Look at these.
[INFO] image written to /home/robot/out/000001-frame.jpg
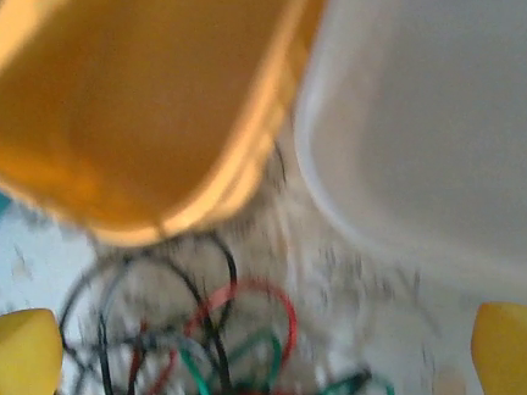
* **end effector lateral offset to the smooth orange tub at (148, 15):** left: 6.9 cm
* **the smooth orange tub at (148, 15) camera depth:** 29.4 cm
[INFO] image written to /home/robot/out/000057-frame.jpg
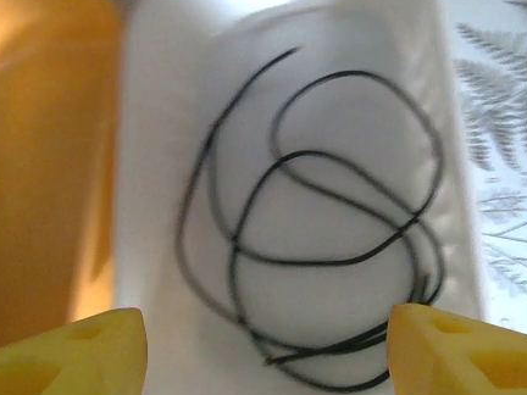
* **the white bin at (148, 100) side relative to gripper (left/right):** left
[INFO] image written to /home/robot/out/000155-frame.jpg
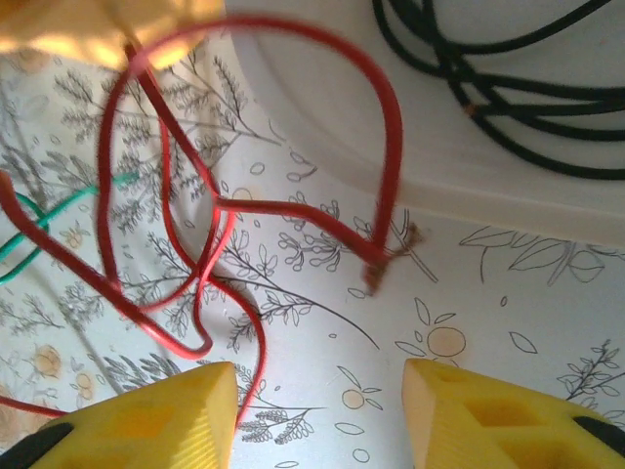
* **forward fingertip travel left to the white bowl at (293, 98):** 8.2 cm
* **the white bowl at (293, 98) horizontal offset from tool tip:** left: 0.9 cm
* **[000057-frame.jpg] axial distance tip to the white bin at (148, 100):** 17.1 cm
